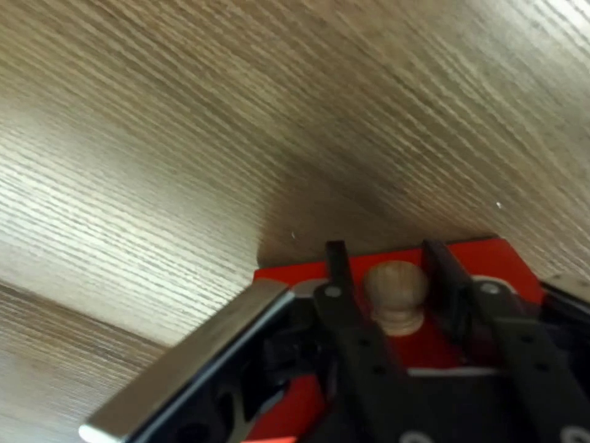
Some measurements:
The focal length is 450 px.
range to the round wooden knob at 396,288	0.158 metres
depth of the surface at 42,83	0.171 metres
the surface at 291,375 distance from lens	0.121 metres
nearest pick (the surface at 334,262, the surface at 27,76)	the surface at 334,262
